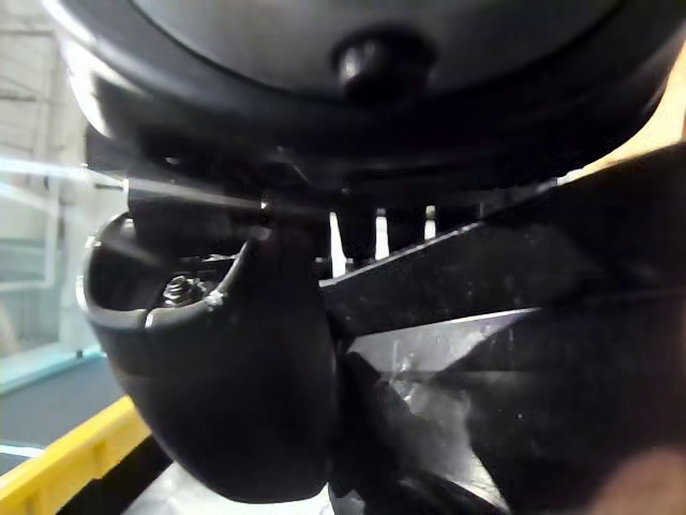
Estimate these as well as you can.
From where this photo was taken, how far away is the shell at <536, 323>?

70mm

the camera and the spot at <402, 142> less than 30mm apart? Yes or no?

no

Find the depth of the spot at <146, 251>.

71mm

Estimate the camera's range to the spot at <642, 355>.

68mm

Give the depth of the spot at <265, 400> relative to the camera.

71mm

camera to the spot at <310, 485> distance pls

84mm

